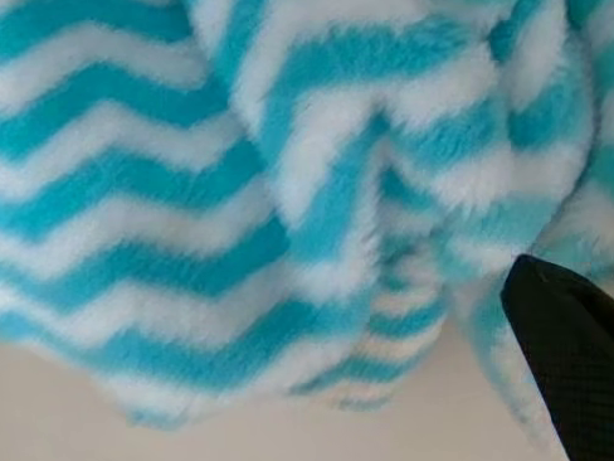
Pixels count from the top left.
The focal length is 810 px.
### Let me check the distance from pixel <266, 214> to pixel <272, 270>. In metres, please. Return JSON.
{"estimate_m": 0.01}

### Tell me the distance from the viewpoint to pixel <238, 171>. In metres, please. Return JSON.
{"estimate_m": 0.16}

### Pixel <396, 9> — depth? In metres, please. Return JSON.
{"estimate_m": 0.15}

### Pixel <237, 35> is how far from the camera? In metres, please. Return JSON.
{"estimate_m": 0.15}

